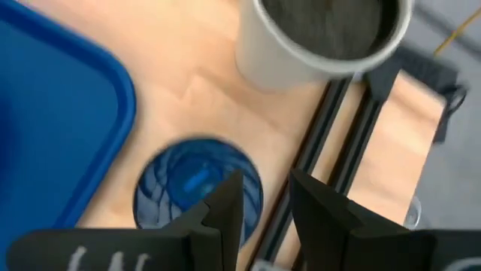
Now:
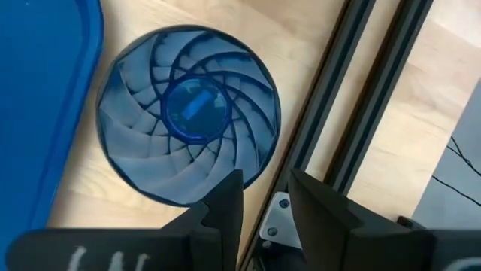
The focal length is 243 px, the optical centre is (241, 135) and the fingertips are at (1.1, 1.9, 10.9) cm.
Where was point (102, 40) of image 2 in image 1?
[134, 122]
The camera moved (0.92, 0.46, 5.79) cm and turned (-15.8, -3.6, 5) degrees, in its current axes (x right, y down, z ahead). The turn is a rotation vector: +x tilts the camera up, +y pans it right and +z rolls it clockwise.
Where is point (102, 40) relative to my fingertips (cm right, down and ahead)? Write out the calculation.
Match in image 1: (134, 122)
Lens distortion: small
Without the rotation = (134, 122) rotated by (15.8, 3.6, -5) degrees = (143, 63)
Disparity in x = 143 − 102 = 41 px
Pixels from centre = 143 − 241 = -98 px
Depth = (focal length × move right − pixels from centre × move ahead) / disparity = (243 × 0.92 − (-98) × 5.79) / 41 = (223.56 − (-567.42)) / 41 = 790.98 / 41 = 19.3 cm
Right of the camera ≈ -11.2 cm
Down from the camera ≈ -7.7 cm
From the fingertips = (right, down, depth) − fingertips = (-11.2, -7.7, 19.3) − (1.1, 1.9, 10.9) = (-12.3, -9.6, 8.4) cm
Is that point where the fingertips would close? no
